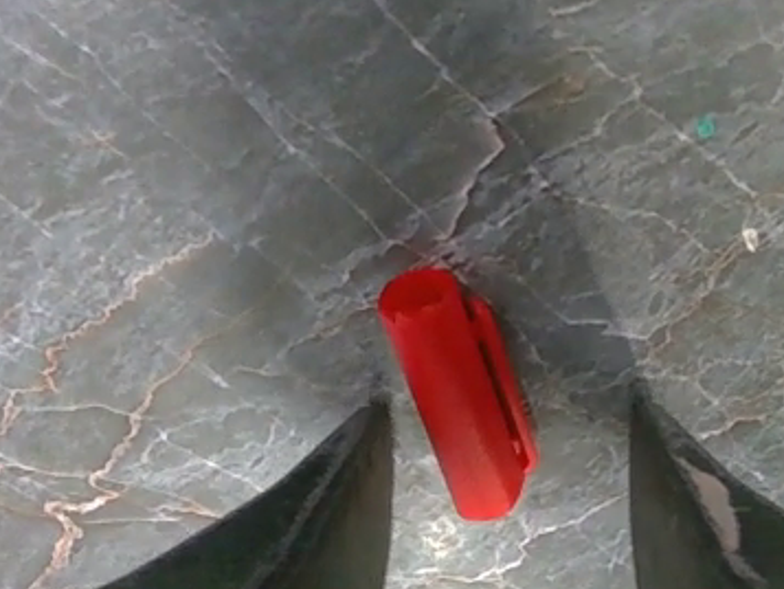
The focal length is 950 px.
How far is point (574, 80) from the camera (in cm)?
11.4
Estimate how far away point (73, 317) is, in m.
0.137
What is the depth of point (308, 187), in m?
0.124
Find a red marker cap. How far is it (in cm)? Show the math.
Pixel: (453, 387)
Endpoints: (418, 408), (515, 369)
Size in pixels = √((515 - 418)² + (408 - 369)²) = 105 px
Actual size ≈ 1.5 cm
Distance from the camera = focal length × actual size / size in pixels = 950 × 1.5 / 105 = 13.6 cm
